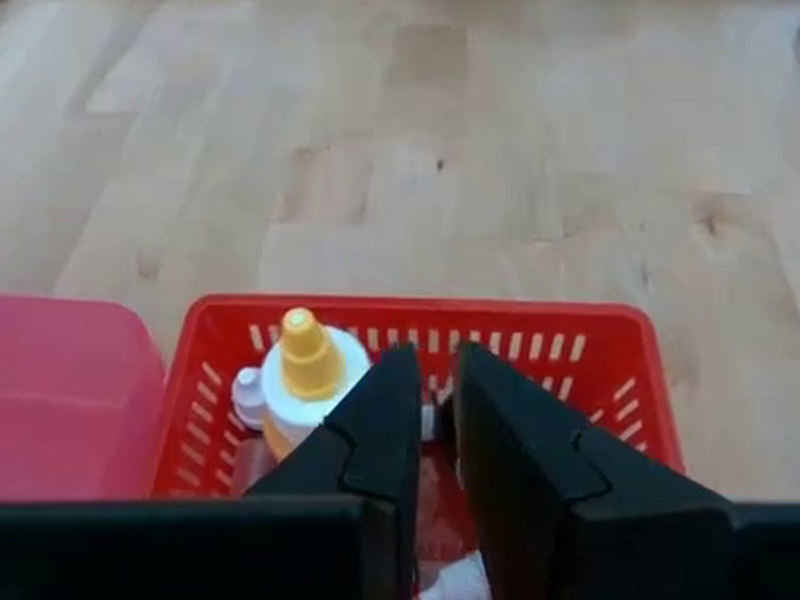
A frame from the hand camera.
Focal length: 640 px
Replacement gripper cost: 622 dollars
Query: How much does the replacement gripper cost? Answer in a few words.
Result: 622 dollars
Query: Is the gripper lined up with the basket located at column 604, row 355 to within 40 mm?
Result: No.
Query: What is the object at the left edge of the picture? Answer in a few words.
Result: A pink plastic container
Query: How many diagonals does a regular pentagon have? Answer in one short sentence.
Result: A regular pentagon has five diagonals.
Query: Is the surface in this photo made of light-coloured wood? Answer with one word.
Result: Yes
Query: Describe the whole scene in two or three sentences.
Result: A dark two-fingered gripper reaches over a red plastic basket with slotted sides, which holds a bottle with a yellow nozzle and some other small items. A pink container sits to the left of the basket. Both rest on a light wooden surface that is mostly clear beyond them.
